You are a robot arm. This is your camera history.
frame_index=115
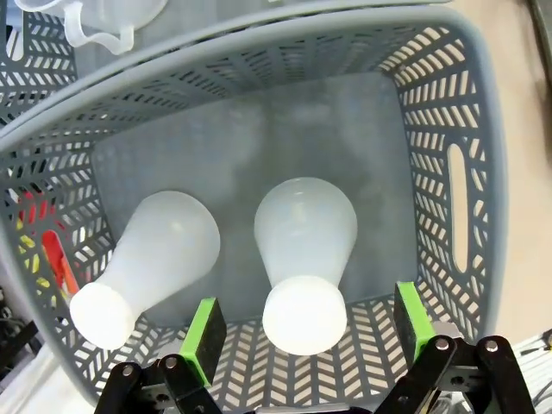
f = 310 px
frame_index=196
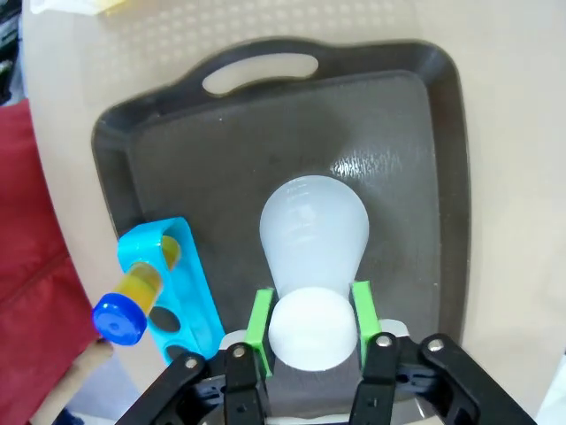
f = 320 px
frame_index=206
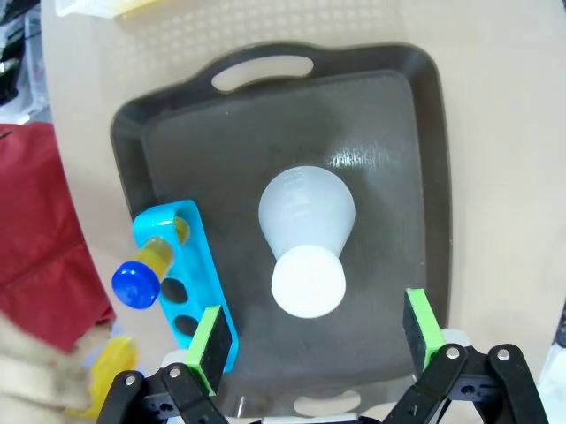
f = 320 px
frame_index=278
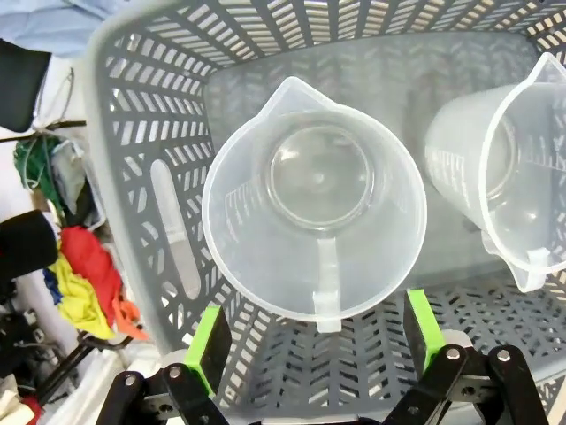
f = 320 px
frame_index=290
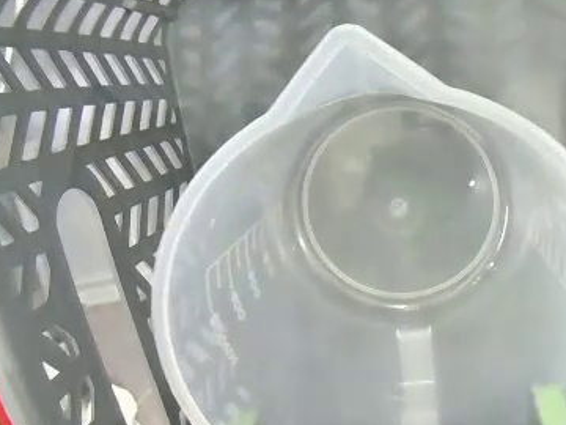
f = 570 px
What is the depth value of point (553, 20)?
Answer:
0.184m
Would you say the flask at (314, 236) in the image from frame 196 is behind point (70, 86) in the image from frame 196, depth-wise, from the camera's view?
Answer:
no
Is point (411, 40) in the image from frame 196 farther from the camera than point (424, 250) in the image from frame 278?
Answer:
no
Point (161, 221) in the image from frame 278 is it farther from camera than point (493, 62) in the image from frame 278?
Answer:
no
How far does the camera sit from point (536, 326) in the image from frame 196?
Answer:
0.294m
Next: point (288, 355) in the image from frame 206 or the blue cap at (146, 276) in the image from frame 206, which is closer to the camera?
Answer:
the blue cap at (146, 276) in the image from frame 206
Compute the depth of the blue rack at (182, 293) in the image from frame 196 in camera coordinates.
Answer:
0.232m
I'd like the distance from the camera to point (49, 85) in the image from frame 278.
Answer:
1.206m
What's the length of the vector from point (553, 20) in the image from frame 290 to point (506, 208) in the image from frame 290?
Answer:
0.073m
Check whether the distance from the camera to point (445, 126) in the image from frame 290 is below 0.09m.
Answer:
no
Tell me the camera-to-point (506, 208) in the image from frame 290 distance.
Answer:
0.193m
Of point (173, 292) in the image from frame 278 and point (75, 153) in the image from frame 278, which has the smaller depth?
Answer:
point (173, 292) in the image from frame 278
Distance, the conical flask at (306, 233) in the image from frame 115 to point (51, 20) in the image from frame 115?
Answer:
0.297m
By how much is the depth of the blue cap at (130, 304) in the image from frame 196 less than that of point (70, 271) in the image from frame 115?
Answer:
0.049m
